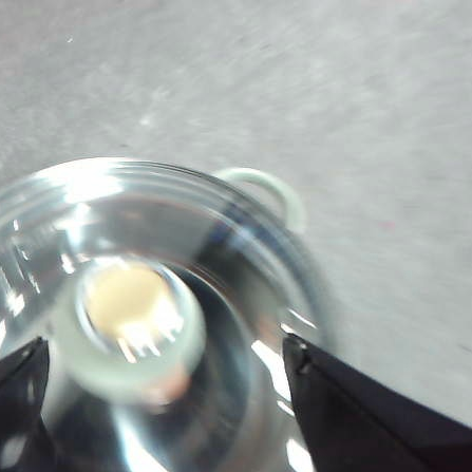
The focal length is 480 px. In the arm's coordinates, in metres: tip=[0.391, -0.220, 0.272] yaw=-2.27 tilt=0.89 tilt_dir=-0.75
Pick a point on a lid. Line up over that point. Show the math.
Lid: pixel (162, 284)
Spot straight below the gripper: (146, 468)
Offset right in the image: about 0.003 m
Offset up in the image: about 0.054 m
Image right, in the arm's axes = (cos(yaw), sin(yaw)) = (cos(-2.27), sin(-2.27)) = (-0.644, -0.765)
Image up, in the arm's axes = (-sin(yaw), cos(yaw)) = (0.765, -0.644)
Move = offset right * image right + offset up * image up = 0.003 * (-0.644, -0.765) + 0.054 * (0.765, -0.644) = (0.039, -0.037) m
New position = tip + move = (0.391, -0.220) + (0.039, -0.037) = (0.430, -0.257) m
Distance to move = sqrt(0.039^2 + (-0.037)^2) = 0.054 m
Lined up before the move (within 0.02 m)? 0.054 >= 0.02, so no
